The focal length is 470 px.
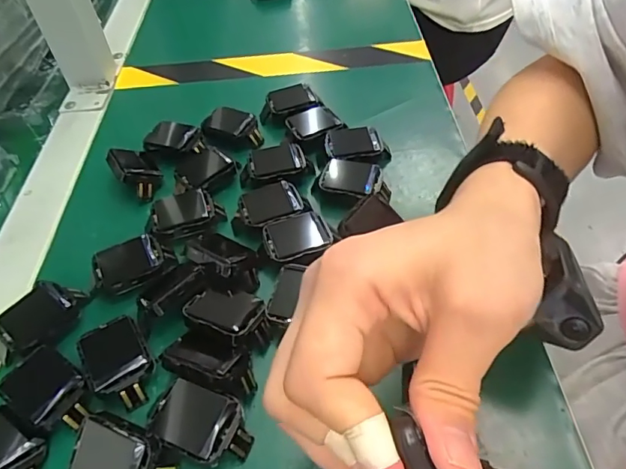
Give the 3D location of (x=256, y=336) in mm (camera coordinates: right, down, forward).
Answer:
(-31, 56, 256)

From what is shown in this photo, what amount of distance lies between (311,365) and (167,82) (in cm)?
38.1

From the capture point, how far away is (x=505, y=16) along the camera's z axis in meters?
0.85

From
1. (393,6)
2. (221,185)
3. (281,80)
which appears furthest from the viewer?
(393,6)

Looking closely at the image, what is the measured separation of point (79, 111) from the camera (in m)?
0.42

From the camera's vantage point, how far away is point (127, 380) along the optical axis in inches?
9.37

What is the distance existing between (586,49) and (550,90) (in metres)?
0.03

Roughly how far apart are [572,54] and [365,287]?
0.22 meters

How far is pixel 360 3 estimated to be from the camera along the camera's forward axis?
30.91 inches

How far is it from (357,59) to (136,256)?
289mm

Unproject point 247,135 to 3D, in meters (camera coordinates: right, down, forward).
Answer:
(-0.052, -0.077, 0.367)

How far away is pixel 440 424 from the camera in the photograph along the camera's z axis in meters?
0.14

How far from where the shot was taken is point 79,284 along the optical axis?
0.29 m

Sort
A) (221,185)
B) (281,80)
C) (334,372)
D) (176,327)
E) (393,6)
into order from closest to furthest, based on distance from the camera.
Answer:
(334,372), (176,327), (221,185), (281,80), (393,6)

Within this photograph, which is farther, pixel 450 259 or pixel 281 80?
pixel 281 80

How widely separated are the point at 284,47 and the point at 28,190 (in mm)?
655

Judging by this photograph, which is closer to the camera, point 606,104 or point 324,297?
point 324,297

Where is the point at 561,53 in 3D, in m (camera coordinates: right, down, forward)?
(0.143, -0.105, 0.277)

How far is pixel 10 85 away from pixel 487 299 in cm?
47.4

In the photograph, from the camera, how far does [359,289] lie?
14.4 centimetres

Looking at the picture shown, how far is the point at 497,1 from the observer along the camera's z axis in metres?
0.82

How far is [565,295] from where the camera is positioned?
0.670 feet

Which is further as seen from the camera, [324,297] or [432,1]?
[432,1]
